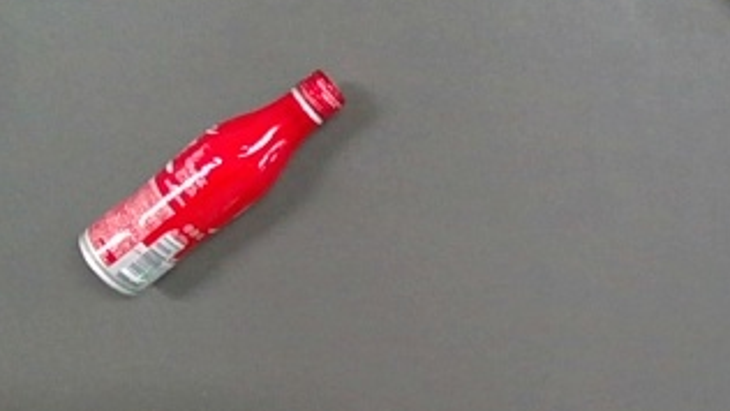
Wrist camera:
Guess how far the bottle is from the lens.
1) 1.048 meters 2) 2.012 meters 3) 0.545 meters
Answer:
3) 0.545 meters
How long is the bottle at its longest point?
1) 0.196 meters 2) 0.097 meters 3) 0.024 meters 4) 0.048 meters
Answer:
1) 0.196 meters
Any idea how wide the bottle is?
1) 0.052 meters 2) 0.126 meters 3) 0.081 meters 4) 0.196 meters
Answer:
1) 0.052 meters
